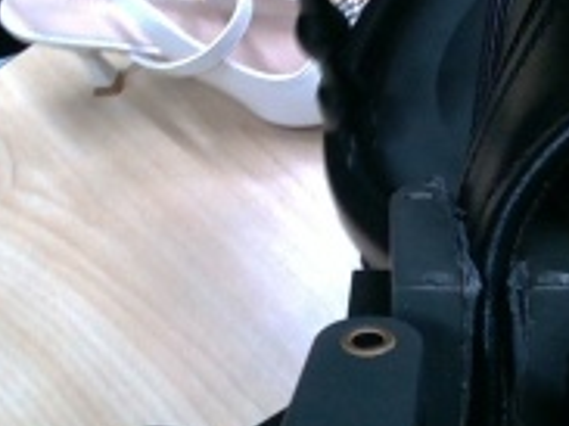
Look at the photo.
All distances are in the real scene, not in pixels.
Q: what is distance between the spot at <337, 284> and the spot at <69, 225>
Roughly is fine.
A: 15 centimeters.
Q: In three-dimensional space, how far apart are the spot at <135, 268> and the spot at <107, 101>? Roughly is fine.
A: 12 centimeters.
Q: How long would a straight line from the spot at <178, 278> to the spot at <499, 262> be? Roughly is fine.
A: 27 centimeters.
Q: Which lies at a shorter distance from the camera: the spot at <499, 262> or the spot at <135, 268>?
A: The spot at <499, 262>.
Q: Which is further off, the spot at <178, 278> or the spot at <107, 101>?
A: The spot at <107, 101>.
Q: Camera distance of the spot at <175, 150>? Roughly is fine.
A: 38 centimeters.
